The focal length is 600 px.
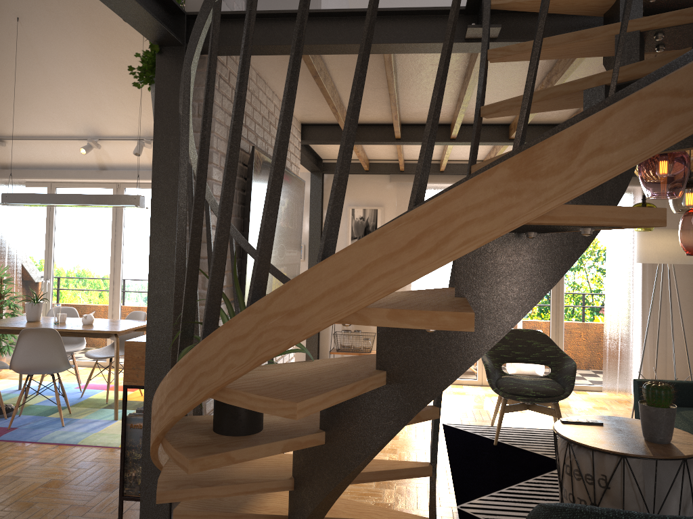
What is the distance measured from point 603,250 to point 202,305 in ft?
17.4

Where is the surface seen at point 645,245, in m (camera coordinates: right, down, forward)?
(2.40, 0.09, 4.81)

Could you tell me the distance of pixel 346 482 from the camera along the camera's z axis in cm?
189

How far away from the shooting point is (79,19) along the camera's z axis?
18.5ft

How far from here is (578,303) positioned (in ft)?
21.9

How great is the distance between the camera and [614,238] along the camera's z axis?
21.0 feet

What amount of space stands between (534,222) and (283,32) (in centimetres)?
179

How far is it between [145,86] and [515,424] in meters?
4.84

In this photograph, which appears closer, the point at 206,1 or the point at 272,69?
the point at 206,1

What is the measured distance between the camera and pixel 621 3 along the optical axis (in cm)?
219

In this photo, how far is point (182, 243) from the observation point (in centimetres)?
198

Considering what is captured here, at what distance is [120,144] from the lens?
6772 millimetres

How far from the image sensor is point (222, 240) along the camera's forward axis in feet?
5.41

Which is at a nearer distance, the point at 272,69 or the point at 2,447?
the point at 272,69

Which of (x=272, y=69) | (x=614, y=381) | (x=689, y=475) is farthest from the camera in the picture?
(x=614, y=381)

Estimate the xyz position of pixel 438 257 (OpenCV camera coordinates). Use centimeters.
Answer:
(19, 5, 124)

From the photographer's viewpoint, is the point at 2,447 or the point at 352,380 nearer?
the point at 352,380

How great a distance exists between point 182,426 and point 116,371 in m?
3.42

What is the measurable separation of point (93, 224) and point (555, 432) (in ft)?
20.2

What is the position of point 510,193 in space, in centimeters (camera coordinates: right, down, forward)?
(33, -8, 122)

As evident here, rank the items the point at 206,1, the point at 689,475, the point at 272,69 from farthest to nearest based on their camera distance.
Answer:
the point at 272,69 > the point at 689,475 > the point at 206,1

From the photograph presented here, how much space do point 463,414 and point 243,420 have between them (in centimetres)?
408

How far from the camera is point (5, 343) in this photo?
710 centimetres
